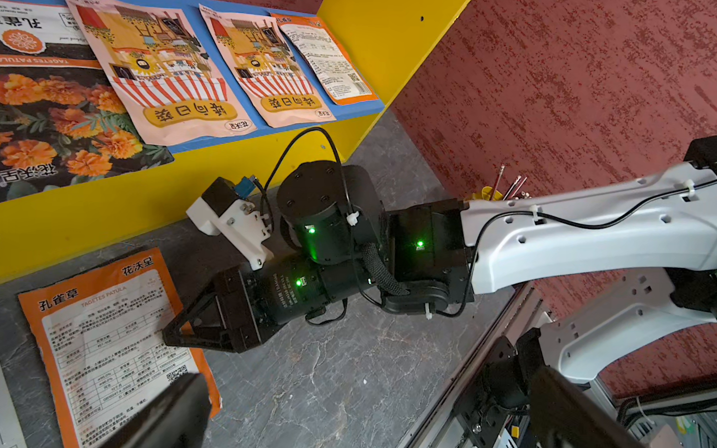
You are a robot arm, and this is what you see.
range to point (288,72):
0.434 m.
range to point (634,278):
0.339 m.
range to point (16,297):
0.308 m.
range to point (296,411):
0.390 m.
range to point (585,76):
0.613 m.
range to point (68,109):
0.256 m.
